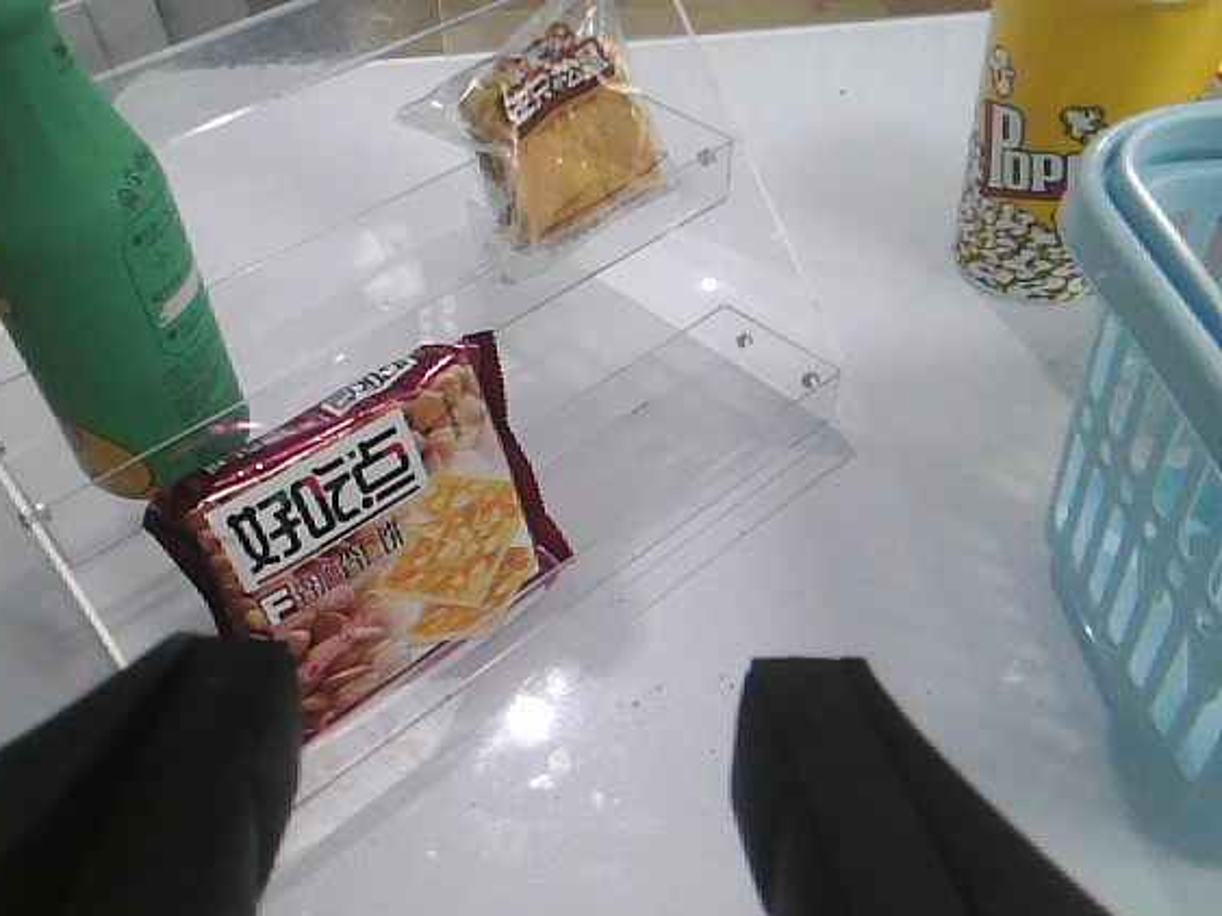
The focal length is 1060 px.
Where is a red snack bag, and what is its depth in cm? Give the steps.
Position in the image: (376, 532)
Opposite edges: (219, 624), (521, 452)
Apparent size = √((521 − 219)² + (624 − 452)²) = 348 px
Real size ≈ 13.5 cm
Depth = focal length × real size / apparent size = 1060 × 13.5 / 348 = 41.1 cm
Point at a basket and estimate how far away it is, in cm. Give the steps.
Position in the image: (1138, 498)
Opposite edges: (1134, 118), (1134, 756)
Apparent size = 756 − 118 = 638 px
Real size ≈ 23.2 cm
Depth = focal length × real size / apparent size = 1060 × 23.2 / 638 = 38.5 cm
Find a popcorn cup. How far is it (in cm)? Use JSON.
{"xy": [1075, 66], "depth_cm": 49.0}
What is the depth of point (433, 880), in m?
0.39
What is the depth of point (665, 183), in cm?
49.5
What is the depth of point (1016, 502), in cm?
49.5
